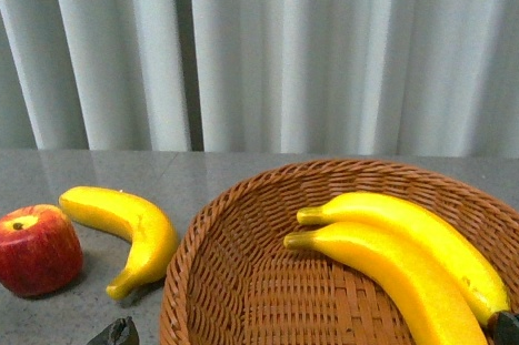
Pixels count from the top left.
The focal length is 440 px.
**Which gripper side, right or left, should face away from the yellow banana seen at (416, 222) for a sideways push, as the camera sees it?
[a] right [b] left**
b

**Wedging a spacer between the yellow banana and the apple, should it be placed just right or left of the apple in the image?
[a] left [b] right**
b

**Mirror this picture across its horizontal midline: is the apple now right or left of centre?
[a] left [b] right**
a

